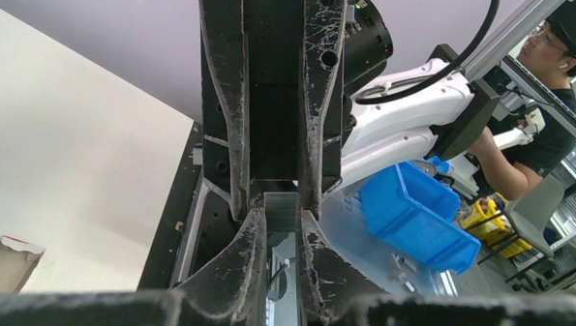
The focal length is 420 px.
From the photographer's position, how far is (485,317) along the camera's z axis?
0.107ft

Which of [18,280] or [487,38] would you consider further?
[487,38]

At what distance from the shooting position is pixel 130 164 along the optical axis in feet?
1.769

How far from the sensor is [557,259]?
3.792 metres

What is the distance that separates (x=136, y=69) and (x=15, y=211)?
37.1 cm

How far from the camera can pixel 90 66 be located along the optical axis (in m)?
0.627

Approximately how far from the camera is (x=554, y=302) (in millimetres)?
33

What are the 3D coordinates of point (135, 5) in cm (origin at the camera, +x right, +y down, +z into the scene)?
(-23.7, -24.5, 65.0)

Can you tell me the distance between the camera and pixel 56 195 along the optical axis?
44.1 centimetres

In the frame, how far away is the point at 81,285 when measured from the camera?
391 millimetres

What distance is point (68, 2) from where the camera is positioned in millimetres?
641

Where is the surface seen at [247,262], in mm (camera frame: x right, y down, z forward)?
(-9, 23, 94)

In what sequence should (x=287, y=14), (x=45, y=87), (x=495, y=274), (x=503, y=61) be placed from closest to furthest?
(x=287, y=14) < (x=45, y=87) < (x=503, y=61) < (x=495, y=274)

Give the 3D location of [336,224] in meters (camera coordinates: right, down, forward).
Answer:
(0.087, 0.111, 0.747)

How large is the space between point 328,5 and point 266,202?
0.355ft

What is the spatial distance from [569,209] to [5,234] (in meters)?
4.440

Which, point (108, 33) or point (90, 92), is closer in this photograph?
point (90, 92)

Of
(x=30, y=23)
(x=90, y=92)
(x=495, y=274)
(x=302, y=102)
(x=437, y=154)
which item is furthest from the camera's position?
(x=495, y=274)

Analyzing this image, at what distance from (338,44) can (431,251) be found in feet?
2.318

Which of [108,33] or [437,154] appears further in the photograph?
[108,33]

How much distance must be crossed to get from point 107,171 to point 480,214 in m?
3.664

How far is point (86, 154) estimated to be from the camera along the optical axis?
1.662 ft

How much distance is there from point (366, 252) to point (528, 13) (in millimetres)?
475
